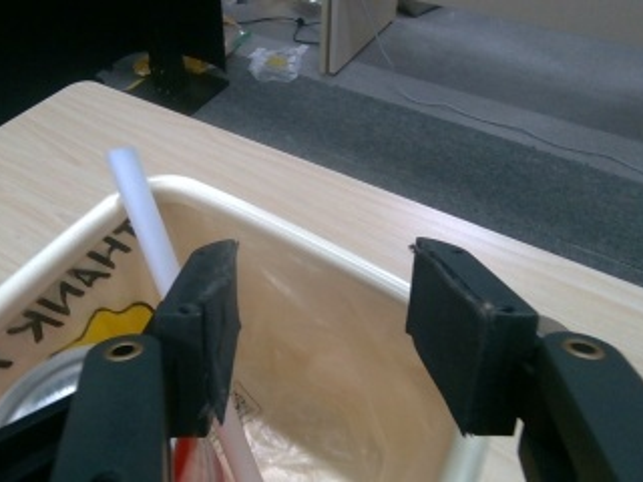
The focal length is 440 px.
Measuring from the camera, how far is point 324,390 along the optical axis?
235mm

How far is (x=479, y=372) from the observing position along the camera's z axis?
0.074m

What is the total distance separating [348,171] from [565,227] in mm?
613

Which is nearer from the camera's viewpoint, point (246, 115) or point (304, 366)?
point (304, 366)

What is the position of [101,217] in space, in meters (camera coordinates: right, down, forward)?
(-0.087, -0.009, 0.166)

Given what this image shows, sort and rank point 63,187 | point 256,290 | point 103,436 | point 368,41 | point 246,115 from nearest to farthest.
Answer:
1. point 103,436
2. point 256,290
3. point 63,187
4. point 246,115
5. point 368,41

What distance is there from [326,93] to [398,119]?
0.290 metres

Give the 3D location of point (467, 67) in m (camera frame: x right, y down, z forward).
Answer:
(0.562, -0.676, 1.743)

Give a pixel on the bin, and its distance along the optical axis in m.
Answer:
[302,242], 0.163 m

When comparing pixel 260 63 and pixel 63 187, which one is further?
pixel 260 63

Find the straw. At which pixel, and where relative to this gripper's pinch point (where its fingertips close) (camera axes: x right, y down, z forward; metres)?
(145,215), offset (-0.060, -0.015, 0.034)

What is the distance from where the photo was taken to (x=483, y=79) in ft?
5.547

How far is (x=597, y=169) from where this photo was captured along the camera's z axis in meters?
1.385

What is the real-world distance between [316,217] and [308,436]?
17.9 cm

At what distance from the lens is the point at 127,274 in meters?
0.190

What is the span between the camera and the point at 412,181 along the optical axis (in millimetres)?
1329

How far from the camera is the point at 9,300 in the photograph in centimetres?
14.3

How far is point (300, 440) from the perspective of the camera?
0.250 m

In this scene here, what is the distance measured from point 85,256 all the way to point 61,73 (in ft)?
3.791
